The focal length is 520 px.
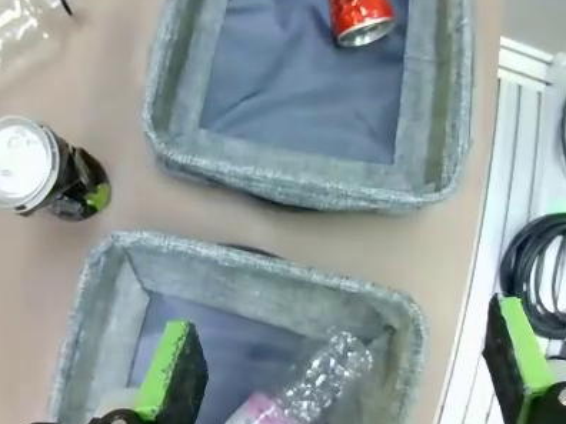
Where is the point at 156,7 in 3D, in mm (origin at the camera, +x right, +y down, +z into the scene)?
(-110, -180, 424)

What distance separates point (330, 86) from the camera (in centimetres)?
42.0

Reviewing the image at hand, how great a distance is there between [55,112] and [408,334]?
1.076 feet

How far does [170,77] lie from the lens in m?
0.380

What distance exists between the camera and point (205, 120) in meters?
0.404

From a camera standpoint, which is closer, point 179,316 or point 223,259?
point 223,259

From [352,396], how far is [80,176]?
24.3 cm

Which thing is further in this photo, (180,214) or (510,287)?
(510,287)

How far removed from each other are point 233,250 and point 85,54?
0.776 ft

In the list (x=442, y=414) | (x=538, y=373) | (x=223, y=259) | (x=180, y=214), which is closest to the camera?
(x=538, y=373)

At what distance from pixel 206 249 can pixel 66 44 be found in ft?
0.805

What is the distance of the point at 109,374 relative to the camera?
36.2 centimetres

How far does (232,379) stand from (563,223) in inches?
16.06

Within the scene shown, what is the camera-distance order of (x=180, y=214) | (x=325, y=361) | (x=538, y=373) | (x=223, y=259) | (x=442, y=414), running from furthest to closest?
(x=442, y=414) → (x=180, y=214) → (x=325, y=361) → (x=223, y=259) → (x=538, y=373)

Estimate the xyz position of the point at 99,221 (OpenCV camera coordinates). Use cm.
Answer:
(-14.6, 0.9, 39.5)

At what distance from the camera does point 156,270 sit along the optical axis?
1.166 feet

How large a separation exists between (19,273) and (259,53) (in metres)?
0.270

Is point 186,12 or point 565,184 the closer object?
point 186,12

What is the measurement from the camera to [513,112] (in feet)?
1.926

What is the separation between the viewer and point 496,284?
1.812 ft

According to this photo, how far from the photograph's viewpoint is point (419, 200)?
33.0cm

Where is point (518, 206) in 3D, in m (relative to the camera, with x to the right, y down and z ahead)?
(0.275, -0.004, 0.564)

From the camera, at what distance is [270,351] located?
383mm
